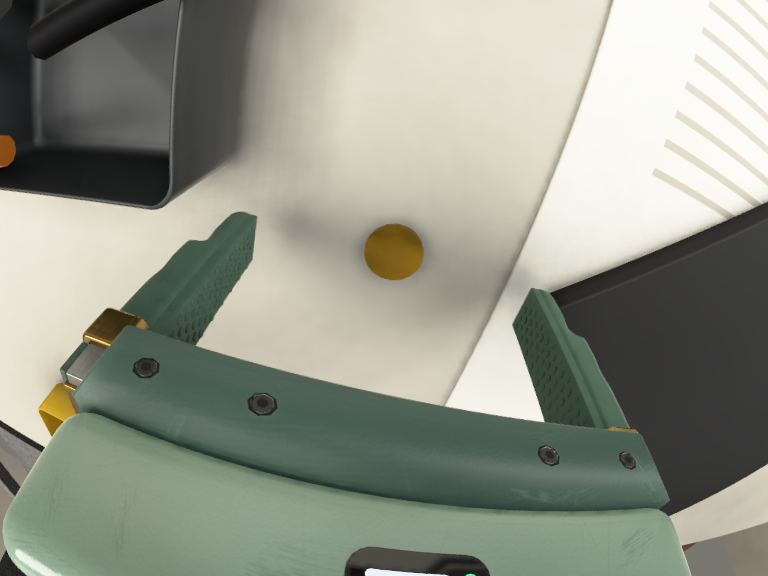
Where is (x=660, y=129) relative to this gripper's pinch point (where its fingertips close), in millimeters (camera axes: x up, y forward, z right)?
(63, -20, 117)

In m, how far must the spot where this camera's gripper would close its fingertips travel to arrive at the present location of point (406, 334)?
0.055

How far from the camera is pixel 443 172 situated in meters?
0.155

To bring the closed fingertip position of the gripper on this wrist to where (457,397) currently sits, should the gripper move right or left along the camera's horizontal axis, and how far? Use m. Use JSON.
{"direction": "right", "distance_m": 0.038}

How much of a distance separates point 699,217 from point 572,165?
81mm

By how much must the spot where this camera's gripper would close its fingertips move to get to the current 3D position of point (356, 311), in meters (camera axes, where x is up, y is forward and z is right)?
(-0.017, 0.040, -0.017)

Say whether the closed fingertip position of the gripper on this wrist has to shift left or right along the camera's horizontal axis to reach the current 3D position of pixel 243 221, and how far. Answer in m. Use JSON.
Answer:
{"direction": "left", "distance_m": 0.054}

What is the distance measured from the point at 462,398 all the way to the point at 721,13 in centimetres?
24.5

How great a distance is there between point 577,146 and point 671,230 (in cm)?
7.0

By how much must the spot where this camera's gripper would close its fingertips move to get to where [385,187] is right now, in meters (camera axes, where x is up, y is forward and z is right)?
(0.036, 0.007, -0.003)

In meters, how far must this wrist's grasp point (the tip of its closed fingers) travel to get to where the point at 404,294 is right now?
0.035

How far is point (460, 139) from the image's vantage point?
14.7 centimetres

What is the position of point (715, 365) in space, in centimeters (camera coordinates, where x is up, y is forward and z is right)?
(-4.9, 18.3, 20.9)

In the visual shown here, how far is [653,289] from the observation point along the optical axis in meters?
0.158

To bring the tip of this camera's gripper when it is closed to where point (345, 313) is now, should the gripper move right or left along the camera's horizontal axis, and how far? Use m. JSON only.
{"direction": "left", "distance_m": 0.023}

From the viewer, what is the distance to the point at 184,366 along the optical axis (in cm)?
5.9

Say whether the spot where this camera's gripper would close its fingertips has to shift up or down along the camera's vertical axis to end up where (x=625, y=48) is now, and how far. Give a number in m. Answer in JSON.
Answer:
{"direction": "up", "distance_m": 0.091}

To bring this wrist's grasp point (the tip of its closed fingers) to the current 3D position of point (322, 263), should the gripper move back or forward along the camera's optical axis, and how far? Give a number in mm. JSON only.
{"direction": "forward", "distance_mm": 27}

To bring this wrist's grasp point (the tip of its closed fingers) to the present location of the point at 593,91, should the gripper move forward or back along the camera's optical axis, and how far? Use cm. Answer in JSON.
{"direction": "back", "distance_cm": 2.4}

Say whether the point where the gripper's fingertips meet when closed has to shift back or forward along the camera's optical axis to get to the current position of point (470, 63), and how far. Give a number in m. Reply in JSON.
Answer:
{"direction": "back", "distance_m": 0.022}
